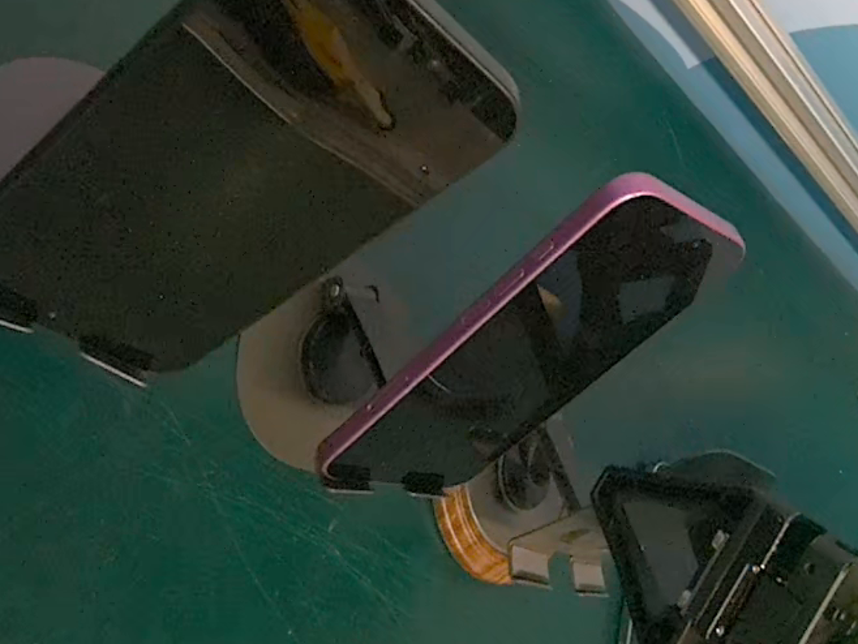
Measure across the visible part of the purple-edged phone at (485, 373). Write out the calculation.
True size ≈ 14.9 cm
Edges: (342, 488), (697, 206)
Size in pixels = √((697 − 342)² + (488 − 206)²) = 453 px
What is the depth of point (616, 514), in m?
0.308
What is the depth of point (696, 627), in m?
0.264
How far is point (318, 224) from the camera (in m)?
0.220
